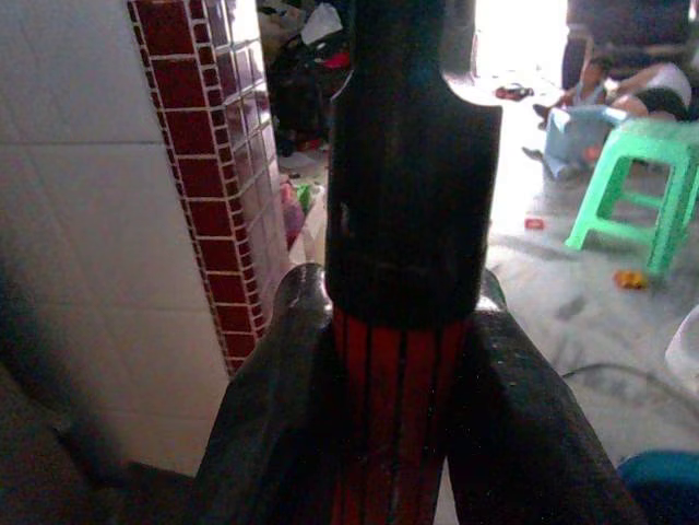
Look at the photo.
Along the depth axis, the surface at (115, 352) lies beyond the surface at (133, 114) by 22 cm.
The camera is separated from the surface at (93, 39) by 42 cm.
The camera sees the surface at (381, 288) at a depth of 6 cm.
From the lens, the surface at (295, 279) is about 9 cm away.
